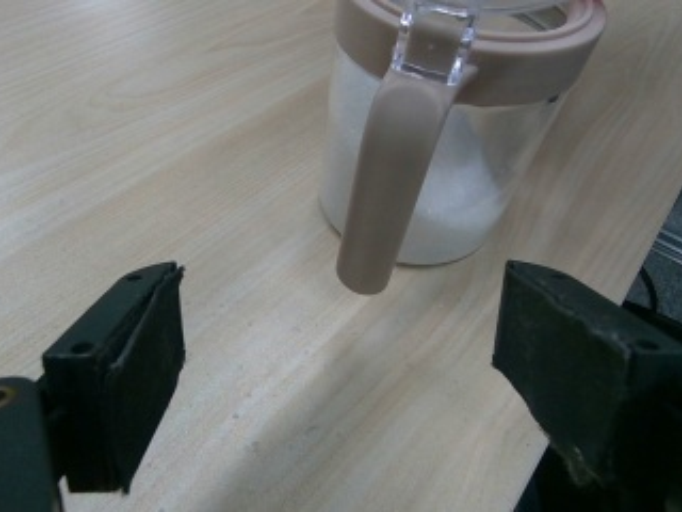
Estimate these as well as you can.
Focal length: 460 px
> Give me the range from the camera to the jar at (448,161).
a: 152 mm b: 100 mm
a
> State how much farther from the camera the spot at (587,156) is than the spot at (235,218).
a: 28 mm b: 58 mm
b
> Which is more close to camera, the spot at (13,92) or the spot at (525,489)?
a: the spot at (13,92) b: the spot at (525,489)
b
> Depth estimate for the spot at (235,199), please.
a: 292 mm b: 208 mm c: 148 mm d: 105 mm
b
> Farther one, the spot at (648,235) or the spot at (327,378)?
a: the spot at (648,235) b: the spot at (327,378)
a
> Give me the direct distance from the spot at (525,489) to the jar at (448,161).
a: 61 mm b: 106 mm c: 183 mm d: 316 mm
b
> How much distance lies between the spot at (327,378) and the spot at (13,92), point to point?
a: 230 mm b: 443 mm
a
